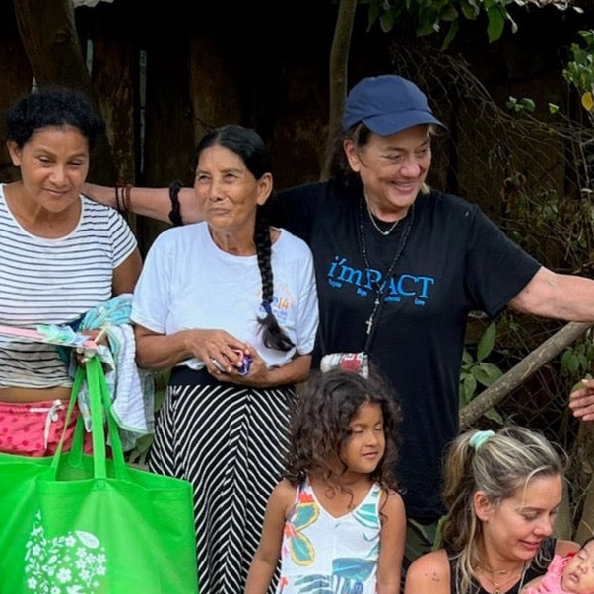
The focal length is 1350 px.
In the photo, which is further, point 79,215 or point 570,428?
point 570,428

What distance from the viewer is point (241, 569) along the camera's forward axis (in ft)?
11.9

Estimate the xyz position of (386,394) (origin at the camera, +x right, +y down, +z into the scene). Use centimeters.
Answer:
(21, 23, 321)

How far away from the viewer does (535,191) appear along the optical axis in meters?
6.25

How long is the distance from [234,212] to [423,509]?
0.92m

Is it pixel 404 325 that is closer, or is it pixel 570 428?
pixel 404 325

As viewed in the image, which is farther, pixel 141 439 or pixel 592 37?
pixel 592 37

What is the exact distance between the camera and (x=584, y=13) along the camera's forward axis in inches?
251

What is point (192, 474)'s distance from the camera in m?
3.68

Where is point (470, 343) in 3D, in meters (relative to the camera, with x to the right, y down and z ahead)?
(0.82, 0.22, 6.38)

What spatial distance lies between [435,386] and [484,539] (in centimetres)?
47

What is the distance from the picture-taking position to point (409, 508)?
3524 mm

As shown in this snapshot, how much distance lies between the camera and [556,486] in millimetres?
3080

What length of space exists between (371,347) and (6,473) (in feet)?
3.45

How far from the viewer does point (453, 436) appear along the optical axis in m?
3.54

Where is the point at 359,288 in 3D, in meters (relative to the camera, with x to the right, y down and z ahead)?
(0.16, -0.02, 3.51)

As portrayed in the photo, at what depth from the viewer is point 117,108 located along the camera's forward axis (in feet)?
23.4

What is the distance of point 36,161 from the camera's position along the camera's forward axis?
3609mm

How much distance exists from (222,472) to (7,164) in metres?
4.08

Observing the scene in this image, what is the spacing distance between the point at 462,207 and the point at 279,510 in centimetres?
94

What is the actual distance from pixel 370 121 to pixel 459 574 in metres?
1.13
